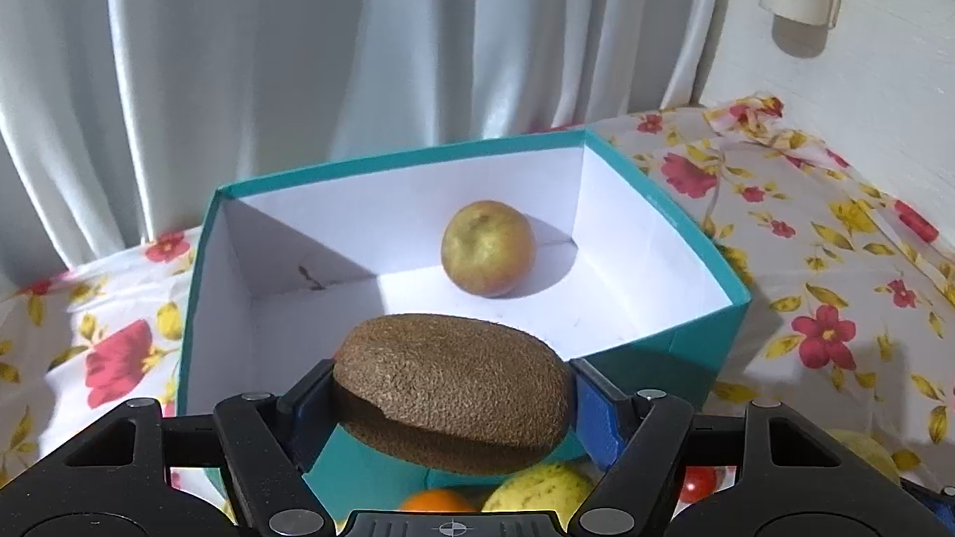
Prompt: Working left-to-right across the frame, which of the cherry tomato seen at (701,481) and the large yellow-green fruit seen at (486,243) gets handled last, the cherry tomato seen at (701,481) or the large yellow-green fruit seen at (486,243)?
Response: The cherry tomato.

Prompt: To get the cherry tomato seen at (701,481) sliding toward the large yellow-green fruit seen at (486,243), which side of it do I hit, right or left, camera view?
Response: Right.

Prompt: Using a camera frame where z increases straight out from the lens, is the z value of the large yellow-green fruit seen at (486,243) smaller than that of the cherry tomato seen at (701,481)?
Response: No.

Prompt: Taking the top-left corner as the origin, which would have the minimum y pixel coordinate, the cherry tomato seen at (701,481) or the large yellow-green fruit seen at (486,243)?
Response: The large yellow-green fruit.

